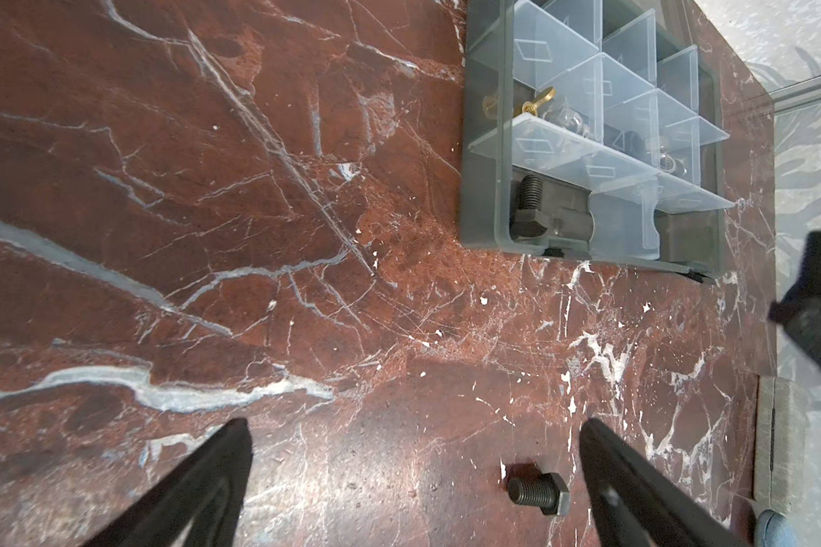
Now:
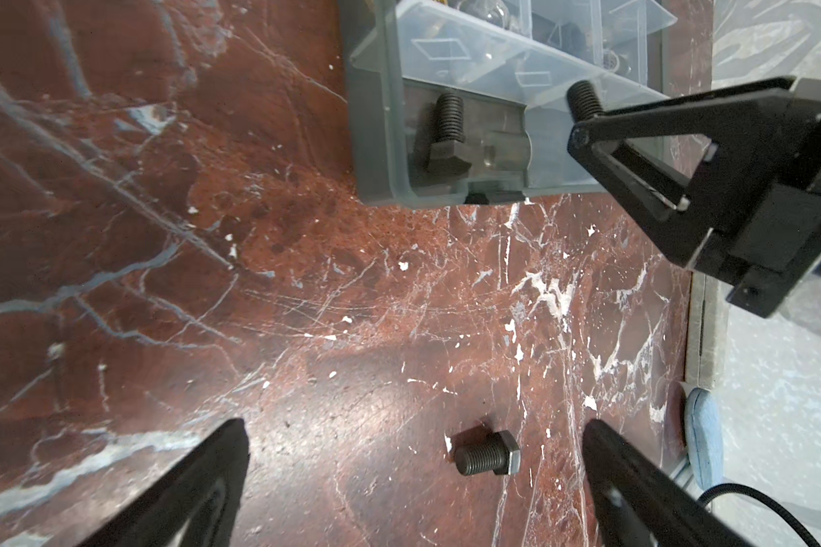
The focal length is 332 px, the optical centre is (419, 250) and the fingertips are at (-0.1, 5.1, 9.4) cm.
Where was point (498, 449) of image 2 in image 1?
[548, 487]
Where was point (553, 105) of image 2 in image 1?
[615, 193]
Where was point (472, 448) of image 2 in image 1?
[525, 479]
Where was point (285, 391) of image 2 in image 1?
[390, 377]
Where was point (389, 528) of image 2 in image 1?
[446, 532]
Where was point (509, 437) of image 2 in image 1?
[559, 478]
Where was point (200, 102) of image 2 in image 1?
[374, 164]
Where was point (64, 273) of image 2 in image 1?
[286, 256]
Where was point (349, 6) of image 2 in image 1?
[471, 112]
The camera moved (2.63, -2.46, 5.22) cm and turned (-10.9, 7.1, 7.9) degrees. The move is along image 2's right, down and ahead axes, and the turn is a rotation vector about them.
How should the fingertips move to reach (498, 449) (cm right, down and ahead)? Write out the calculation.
In image 1: (548, 487)
Lens distortion: small
Without the rotation = (548, 487) rotated by (10.9, -7.1, -7.9) degrees = (515, 381)
Disparity in y = 381 - 449 = -68 px
Pixels from centre = 381 - 250 = 131 px
Depth = (focal length * move down - pixels from centre * move ahead) / disparity = (332 * (-2.46) - 131 * 5.22) / (-68) = (-816.72 - 683.82) / (-68) = -1500.54 / (-68) = 22.1 cm
Right of the camera: about 5.3 cm
Down from the camera: about 12.4 cm
Offset = (right, down, depth) - fingertips = (5.3, 12.4, 22.1) - (-0.1, 5.1, 9.4) = (5.4, 7.3, 12.7) cm
Between the fingers? no
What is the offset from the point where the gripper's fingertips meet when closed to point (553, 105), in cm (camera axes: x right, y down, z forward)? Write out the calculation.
In image 1: (615, 193)
Lens distortion: small
Without the rotation = (615, 193) rotated by (10.9, -7.1, -7.9) degrees = (559, 107)
Disparity in x = 559 - 553 = 6 px, too small to triangulate
Estimated depth: about 22.8 cm
Right of the camera: about 9.3 cm
Down from the camera: about -9.4 cm
Offset = (right, down, depth) - fingertips = (9.3, -9.4, 22.8) - (-0.1, 5.1, 9.4) = (9.4, -14.5, 13.4) cm
Between the fingers? no
